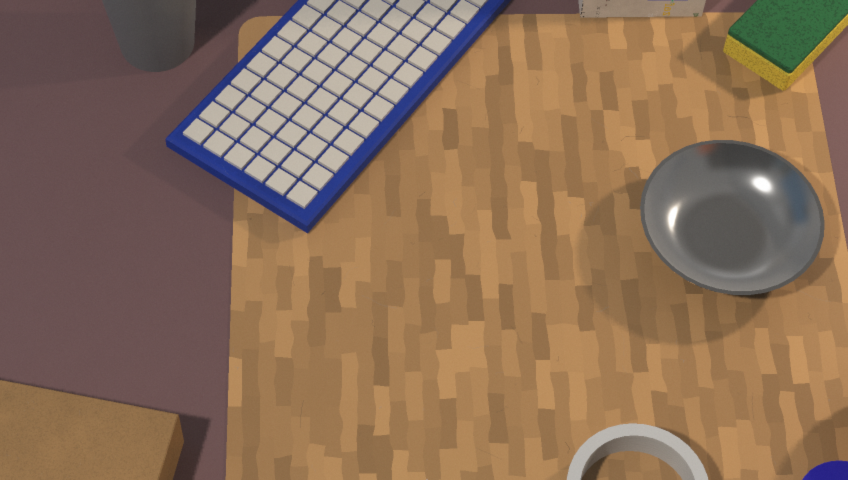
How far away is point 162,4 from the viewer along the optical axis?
1267 mm

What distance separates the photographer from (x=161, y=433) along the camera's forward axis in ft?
3.736

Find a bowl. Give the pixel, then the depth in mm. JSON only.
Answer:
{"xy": [732, 217], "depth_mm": 1283}

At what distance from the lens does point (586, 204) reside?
1291 mm

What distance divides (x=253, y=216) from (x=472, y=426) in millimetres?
228

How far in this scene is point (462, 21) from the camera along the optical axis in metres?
1.360

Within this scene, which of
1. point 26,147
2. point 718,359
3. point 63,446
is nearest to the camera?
point 63,446

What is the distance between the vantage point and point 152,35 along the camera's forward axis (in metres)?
1.299

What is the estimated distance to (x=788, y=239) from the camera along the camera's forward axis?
127.0cm

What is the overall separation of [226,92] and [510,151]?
8.50 inches

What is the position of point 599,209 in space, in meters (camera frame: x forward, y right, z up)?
(1.289, 0.128, 0.022)

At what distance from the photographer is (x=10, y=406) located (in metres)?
1.146

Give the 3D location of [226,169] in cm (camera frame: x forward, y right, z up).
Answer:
(128.2, -14.3, 5.1)

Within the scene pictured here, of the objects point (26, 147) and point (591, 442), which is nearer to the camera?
point (591, 442)

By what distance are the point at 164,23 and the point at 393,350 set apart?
0.296 metres

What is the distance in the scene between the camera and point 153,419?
114.4cm

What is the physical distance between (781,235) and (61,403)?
1.711 feet

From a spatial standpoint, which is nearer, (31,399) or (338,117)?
(31,399)
